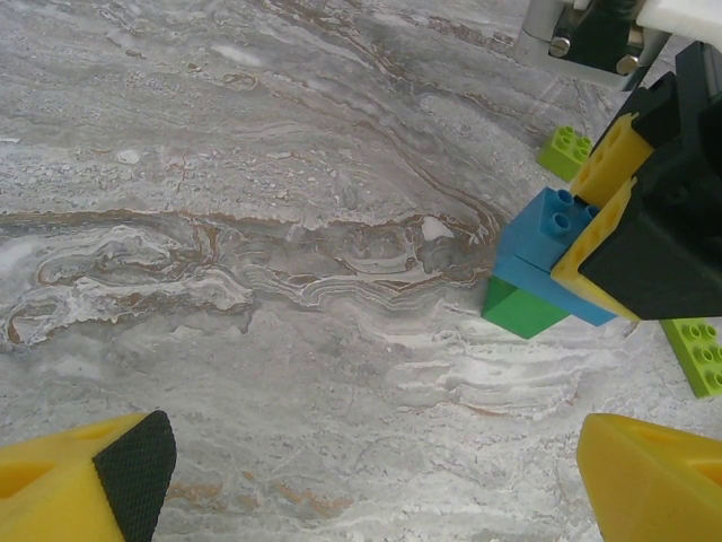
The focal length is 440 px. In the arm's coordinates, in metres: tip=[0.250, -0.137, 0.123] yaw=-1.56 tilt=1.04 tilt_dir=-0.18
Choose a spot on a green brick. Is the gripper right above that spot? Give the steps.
Green brick: pixel (514, 309)
Where the gripper would land: (289, 493)
Offset right in the picture ≈ 0.111 m
Offset up in the picture ≈ 0.093 m
Picture right, in the arm's axes = (cos(yaw), sin(yaw)) = (cos(-1.56), sin(-1.56)) = (0.011, -1.000)
Picture up, in the arm's axes = (-sin(yaw), cos(yaw)) = (1.000, 0.011)
Move = offset right × picture right + offset up × picture up = 0.111 × (0.011, -1.000) + 0.093 × (1.000, 0.011) = (0.094, -0.110) m
Goal = tip + move = (0.250, -0.137) + (0.094, -0.110) = (0.344, -0.247) m
Length of the move = √(0.094² + (-0.110)²) = 0.145 m
Lined up (within 0.02 m)? 0.145 ≥ 0.02, so no
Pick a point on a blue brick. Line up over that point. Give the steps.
Blue brick: pixel (543, 232)
Where the gripper would land: (289, 493)
Offset right in the picture ≈ 0.090 m
Offset up in the picture ≈ 0.100 m
Picture right, in the arm's axes = (cos(yaw), sin(yaw)) = (cos(-1.56), sin(-1.56)) = (0.011, -1.000)
Picture up, in the arm's axes = (-sin(yaw), cos(yaw)) = (1.000, 0.011)
Move = offset right × picture right + offset up × picture up = 0.090 × (0.011, -1.000) + 0.100 × (1.000, 0.011) = (0.101, -0.089) m
Goal = tip + move = (0.250, -0.137) + (0.101, -0.089) = (0.351, -0.226) m
Length of the move = √(0.101² + (-0.089)²) = 0.135 m
Lined up already (within 0.02 m)? 0.135 ≥ 0.02, so no
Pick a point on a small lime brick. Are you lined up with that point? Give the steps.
Small lime brick: pixel (565, 151)
Where the gripper would land: (289, 493)
Offset right in the picture ≈ 0.183 m
Offset up in the picture ≈ 0.238 m
Picture right, in the arm's axes = (cos(yaw), sin(yaw)) = (cos(-1.56), sin(-1.56)) = (0.011, -1.000)
Picture up, in the arm's axes = (-sin(yaw), cos(yaw)) = (1.000, 0.011)
Move = offset right × picture right + offset up × picture up = 0.183 × (0.011, -1.000) + 0.238 × (1.000, 0.011) = (0.240, -0.180) m
Goal = tip + move = (0.250, -0.137) + (0.240, -0.180) = (0.490, -0.317) m
Length of the move = √(0.240² + (-0.180)²) = 0.300 m
Lined up (within 0.02 m)? 0.300 ≥ 0.02, so no
